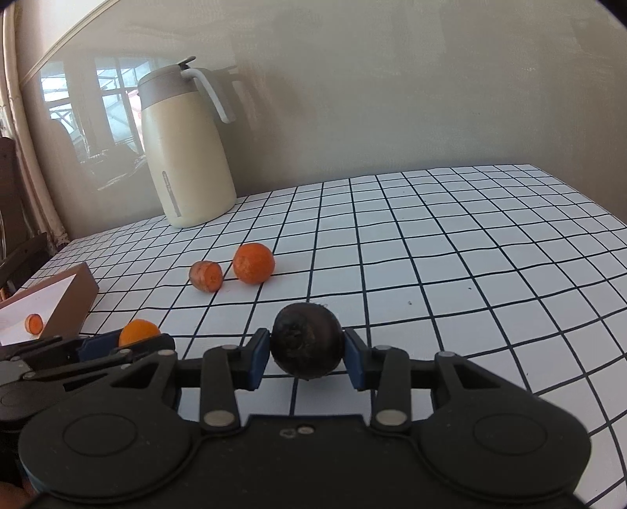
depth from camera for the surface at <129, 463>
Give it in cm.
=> Maybe 3.7 cm.
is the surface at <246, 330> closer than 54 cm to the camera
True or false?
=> True.
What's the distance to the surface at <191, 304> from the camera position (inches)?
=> Its depth is about 10.6 in.
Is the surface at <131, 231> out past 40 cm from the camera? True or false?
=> True.
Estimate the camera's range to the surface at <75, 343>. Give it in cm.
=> Approximately 15.0 cm.
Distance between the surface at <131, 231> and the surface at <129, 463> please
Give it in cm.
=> About 60.4 cm.
